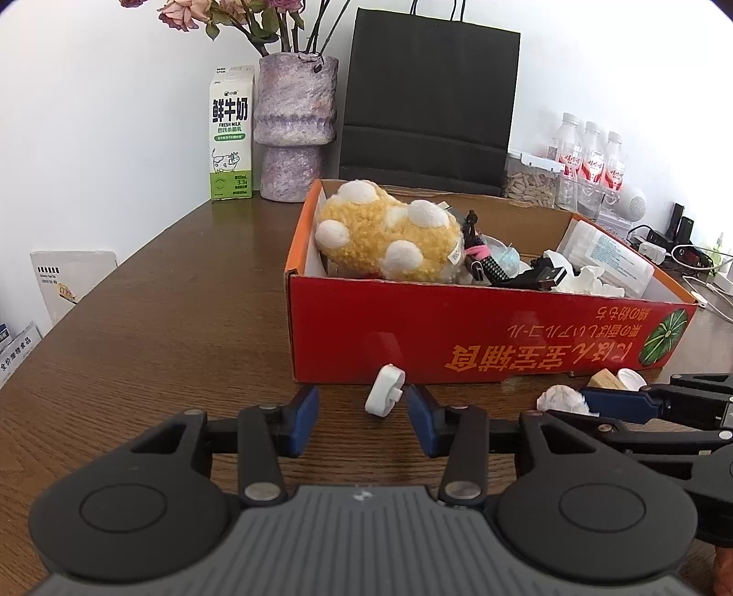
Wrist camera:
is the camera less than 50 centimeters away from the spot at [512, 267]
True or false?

True

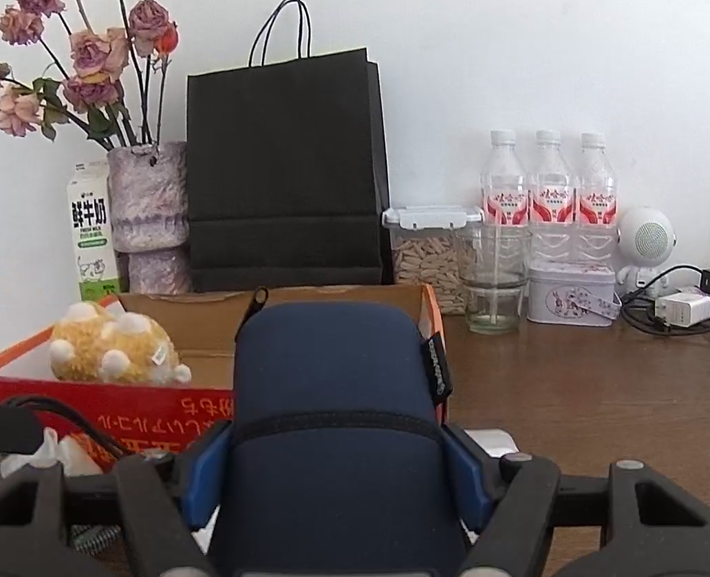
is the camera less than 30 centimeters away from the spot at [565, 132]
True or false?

False

